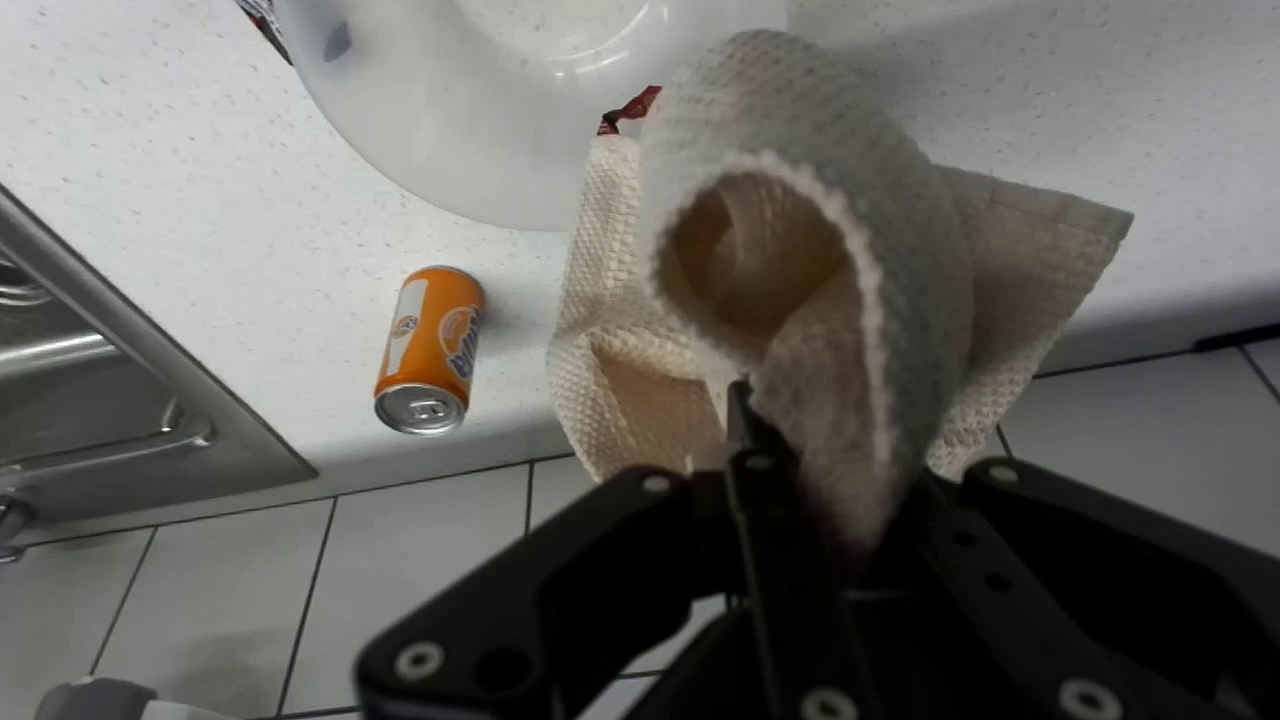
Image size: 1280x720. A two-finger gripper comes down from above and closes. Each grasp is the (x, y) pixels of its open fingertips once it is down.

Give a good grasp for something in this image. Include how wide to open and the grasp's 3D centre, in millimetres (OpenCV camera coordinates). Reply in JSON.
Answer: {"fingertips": [[366, 360], [487, 383]], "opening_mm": 76, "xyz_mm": [-138, 6, 467]}

